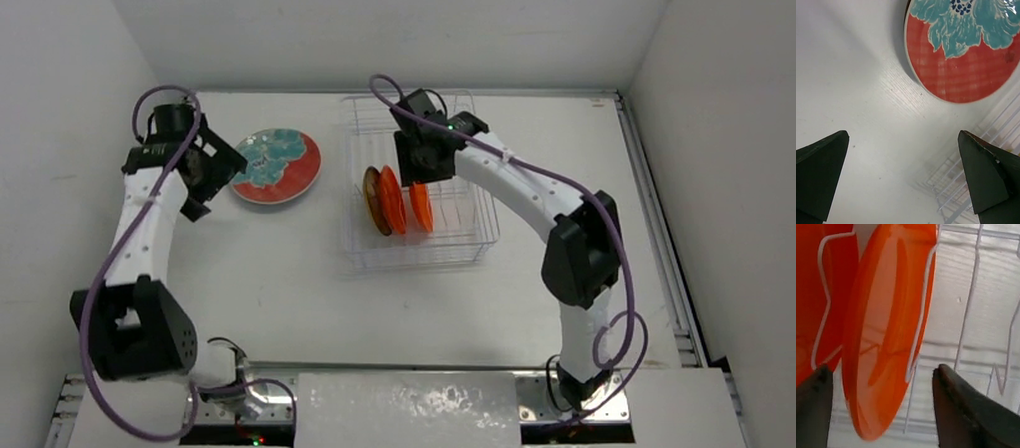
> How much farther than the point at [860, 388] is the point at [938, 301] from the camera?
Just about 11.3 centimetres.
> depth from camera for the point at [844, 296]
It's about 23.5 centimetres away.
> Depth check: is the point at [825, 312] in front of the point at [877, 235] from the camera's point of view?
no
